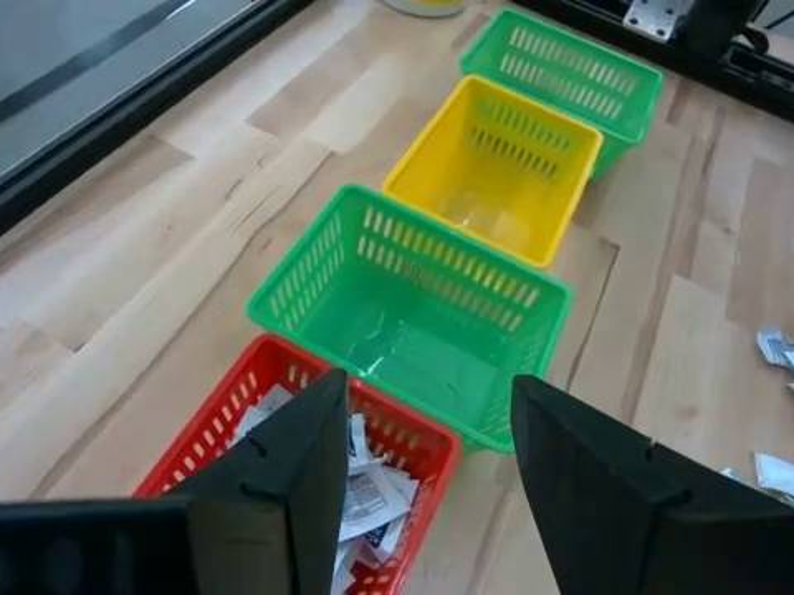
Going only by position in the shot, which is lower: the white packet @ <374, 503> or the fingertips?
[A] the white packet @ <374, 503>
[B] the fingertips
[A] the white packet @ <374, 503>
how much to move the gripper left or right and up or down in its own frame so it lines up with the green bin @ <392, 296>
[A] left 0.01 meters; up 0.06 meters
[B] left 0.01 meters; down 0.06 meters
[B] left 0.01 meters; down 0.06 meters
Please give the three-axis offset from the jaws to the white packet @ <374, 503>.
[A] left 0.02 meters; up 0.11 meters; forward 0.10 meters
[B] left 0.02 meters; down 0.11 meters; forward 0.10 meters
[B] left 0.02 meters; down 0.11 meters; forward 0.10 meters
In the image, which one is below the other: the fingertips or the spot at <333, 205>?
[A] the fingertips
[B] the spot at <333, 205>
[A] the fingertips
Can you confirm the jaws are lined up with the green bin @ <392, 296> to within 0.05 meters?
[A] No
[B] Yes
[A] No
